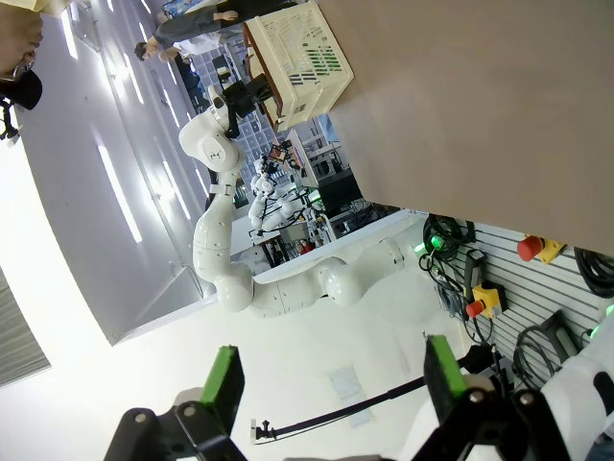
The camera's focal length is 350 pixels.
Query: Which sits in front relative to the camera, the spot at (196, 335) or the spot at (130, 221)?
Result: the spot at (196, 335)
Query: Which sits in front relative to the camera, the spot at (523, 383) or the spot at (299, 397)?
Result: the spot at (523, 383)
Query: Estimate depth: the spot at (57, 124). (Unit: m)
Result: 2.23 m
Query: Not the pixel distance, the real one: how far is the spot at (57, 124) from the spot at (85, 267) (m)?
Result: 1.25 m
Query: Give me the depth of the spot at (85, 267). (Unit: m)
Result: 2.12 m
